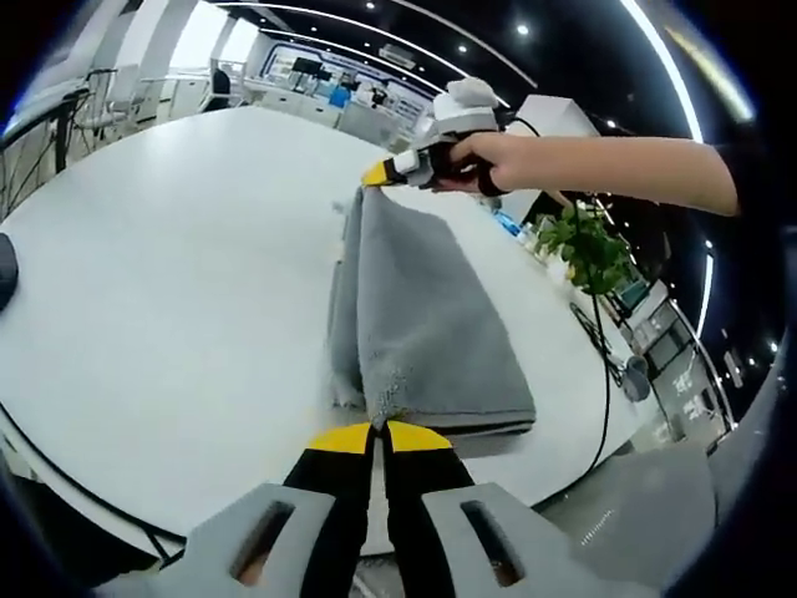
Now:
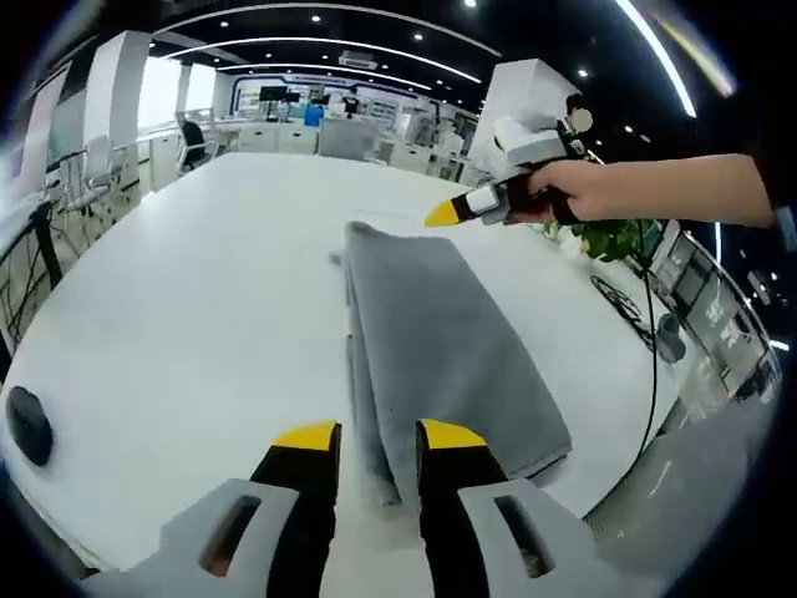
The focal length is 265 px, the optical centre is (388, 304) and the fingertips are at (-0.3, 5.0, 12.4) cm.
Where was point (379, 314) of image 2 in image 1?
[372, 255]
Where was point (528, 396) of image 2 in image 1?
[499, 358]
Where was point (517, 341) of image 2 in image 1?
[494, 314]
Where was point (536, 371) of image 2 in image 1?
[508, 343]
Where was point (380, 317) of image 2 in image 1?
[373, 257]
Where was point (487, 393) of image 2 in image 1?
[460, 340]
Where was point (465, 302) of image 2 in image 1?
[451, 270]
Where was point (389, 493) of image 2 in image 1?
[353, 397]
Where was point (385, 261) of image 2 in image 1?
[385, 215]
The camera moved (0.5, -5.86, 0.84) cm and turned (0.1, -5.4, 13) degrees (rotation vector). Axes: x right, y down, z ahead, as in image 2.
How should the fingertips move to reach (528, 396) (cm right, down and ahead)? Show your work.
Match in image 1: (499, 358)
Lens distortion: too large to triangulate
Estimated depth ≈ 20.4 cm
Right of the camera ≈ 12.6 cm
Down from the camera ≈ 8.3 cm
From the fingertips = (right, down, depth) − fingertips = (12.6, 8.3, 20.4) − (-0.3, 5.0, 12.4) = (12.9, 3.3, 8.0) cm
Between the fingers? no
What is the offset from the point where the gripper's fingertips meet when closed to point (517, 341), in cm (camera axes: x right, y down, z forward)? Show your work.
Match in image 1: (494, 314)
Lens distortion: too large to triangulate
Estimated depth ≈ 26.0 cm
Right of the camera ≈ 13.9 cm
Down from the camera ≈ 4.1 cm
From the fingertips = (right, down, depth) − fingertips = (13.9, 4.1, 26.0) − (-0.3, 5.0, 12.4) = (14.2, -0.9, 13.6) cm
Between the fingers? no
